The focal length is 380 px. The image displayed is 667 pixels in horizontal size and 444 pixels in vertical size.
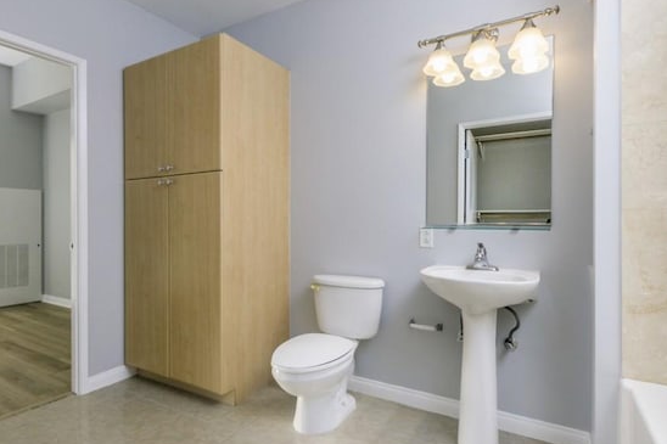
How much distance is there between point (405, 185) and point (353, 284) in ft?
2.09

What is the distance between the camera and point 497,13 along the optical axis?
1977 mm

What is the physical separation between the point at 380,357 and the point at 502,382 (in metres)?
0.67

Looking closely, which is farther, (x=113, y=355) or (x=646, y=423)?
(x=113, y=355)

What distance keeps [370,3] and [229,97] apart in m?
1.02

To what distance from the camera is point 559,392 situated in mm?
1821

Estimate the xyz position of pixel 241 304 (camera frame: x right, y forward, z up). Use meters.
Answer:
(-0.54, 2.22, -0.48)

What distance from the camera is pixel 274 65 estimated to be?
250 centimetres

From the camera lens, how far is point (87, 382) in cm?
230

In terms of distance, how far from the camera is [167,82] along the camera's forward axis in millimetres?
2319

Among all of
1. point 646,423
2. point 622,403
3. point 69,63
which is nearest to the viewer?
point 646,423

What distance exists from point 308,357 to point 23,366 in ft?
7.55

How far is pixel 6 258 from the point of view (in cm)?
454

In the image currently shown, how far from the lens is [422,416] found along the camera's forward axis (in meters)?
2.07

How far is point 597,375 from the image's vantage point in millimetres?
1433

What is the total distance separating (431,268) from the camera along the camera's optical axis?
2.01m

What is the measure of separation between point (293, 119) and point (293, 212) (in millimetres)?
624

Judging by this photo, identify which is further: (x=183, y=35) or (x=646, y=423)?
(x=183, y=35)

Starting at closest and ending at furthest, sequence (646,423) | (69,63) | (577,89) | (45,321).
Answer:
1. (646,423)
2. (577,89)
3. (69,63)
4. (45,321)

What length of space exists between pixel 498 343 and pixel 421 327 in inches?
15.4

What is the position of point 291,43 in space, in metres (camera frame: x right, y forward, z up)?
(-0.29, 2.63, 1.21)

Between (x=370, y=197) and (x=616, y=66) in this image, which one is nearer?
(x=616, y=66)

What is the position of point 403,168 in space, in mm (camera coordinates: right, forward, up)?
(400, 2211, 305)
